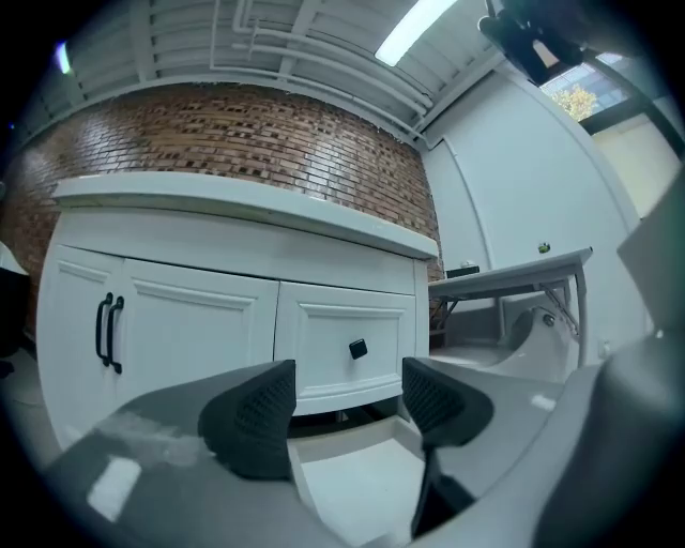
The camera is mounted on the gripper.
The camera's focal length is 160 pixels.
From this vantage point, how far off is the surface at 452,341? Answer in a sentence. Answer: Along the camera's viewing axis, the surface at 452,341 is 94.5 cm out.
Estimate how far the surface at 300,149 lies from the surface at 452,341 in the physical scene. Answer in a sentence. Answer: The surface at 452,341 and the surface at 300,149 are 160.6 cm apart.
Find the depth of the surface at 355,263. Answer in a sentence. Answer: Measured from the camera, the surface at 355,263 is 30.3 cm away.
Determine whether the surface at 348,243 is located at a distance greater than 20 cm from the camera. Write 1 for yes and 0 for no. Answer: 1
